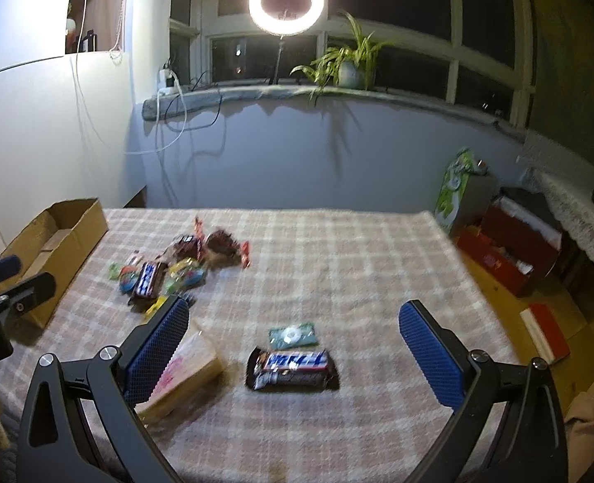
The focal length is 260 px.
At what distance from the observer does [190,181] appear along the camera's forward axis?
2.763 feet

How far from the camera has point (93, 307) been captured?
0.241 meters

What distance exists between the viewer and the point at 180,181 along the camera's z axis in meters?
0.841

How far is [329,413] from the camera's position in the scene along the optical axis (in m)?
0.179

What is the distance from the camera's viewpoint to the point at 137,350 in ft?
0.216

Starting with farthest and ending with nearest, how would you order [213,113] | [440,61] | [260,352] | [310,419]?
[440,61] > [213,113] > [260,352] > [310,419]

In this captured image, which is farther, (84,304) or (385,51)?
(385,51)

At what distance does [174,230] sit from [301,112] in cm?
54.0

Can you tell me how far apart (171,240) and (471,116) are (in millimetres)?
992

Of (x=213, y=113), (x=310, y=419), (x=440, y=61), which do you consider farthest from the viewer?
(x=440, y=61)

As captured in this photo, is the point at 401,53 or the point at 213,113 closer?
the point at 213,113

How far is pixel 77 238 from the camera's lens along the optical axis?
285 mm

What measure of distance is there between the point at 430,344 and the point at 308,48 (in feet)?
5.141

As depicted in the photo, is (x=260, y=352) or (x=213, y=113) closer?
(x=260, y=352)

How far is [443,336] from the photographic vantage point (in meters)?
0.078

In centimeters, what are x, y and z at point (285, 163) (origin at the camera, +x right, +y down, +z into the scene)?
(-3.7, -25.6, 80.7)

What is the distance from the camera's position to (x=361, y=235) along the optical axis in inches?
15.46

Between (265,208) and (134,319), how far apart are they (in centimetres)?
69.9

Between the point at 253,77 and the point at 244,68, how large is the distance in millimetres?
86

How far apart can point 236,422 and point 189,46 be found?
1.640 meters

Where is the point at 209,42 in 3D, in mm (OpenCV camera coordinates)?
(-511, -1162, 1094)

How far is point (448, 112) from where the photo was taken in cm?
67.9

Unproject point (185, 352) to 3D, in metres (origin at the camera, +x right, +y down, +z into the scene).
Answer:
(-0.097, 0.098, 0.193)
